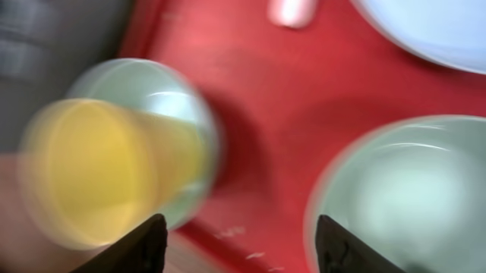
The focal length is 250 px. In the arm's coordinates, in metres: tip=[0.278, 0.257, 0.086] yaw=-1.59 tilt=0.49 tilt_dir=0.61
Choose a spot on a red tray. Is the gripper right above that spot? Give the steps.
Red tray: at (306, 86)
Where the gripper would land: (277, 178)
Gap right in the image ~ 0.019 m
Gap up in the image ~ 0.066 m
Image right, in the arm's axes = (cos(yaw), sin(yaw)) = (cos(-1.59), sin(-1.59)) = (-0.019, -1.000)
Image up, in the arm's axes = (-sin(yaw), cos(yaw)) = (1.000, -0.019)
Move = gap right * image right + gap up * image up = 0.019 * (-0.019, -1.000) + 0.066 * (1.000, -0.019) = (0.066, -0.020) m
Target = tip + move = (0.278, 0.257) + (0.066, -0.020) = (0.344, 0.237) m
Distance to move = sqrt(0.066**2 + (-0.020)**2) = 0.069 m
Lined up (within 0.02 m)? 0.069 >= 0.02, so no
